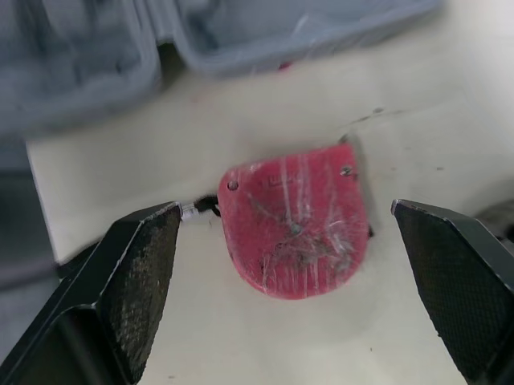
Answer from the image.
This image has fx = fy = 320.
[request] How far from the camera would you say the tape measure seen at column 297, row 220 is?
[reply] 0.115 m.
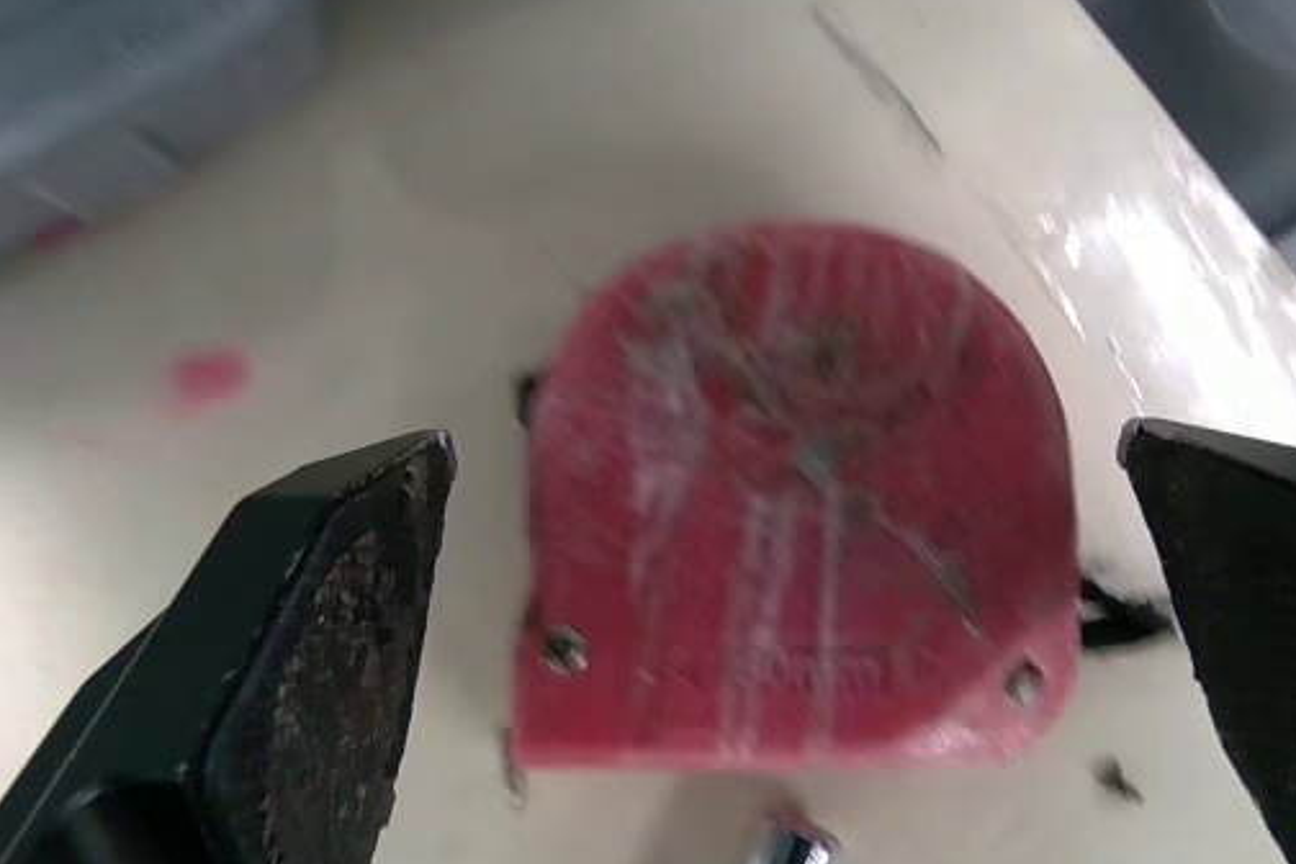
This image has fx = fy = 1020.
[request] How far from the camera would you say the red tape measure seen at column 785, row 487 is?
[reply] 0.095 m.
